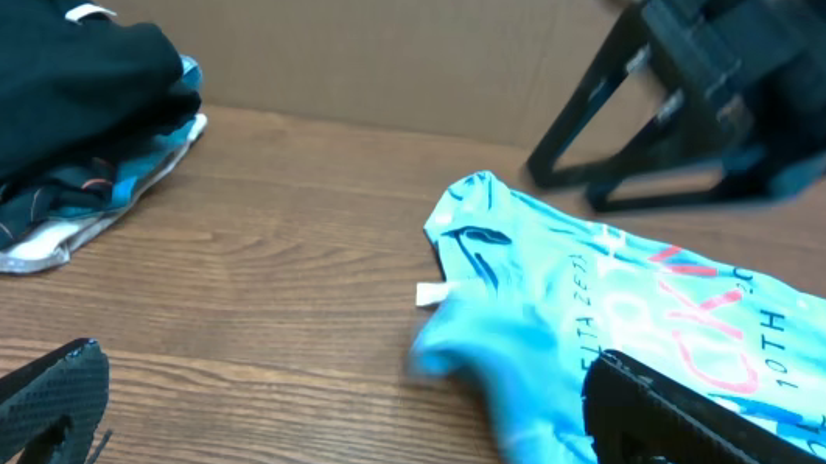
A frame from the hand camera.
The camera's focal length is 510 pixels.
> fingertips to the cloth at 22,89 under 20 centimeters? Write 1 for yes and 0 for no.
0
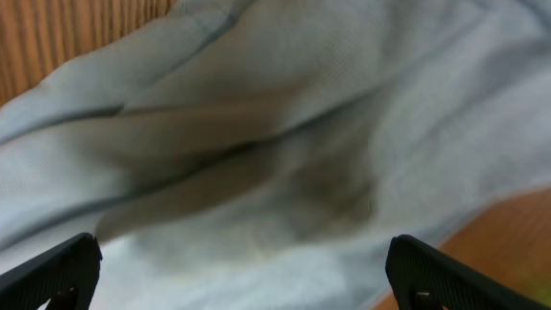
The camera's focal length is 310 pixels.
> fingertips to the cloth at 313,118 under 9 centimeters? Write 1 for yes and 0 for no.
1
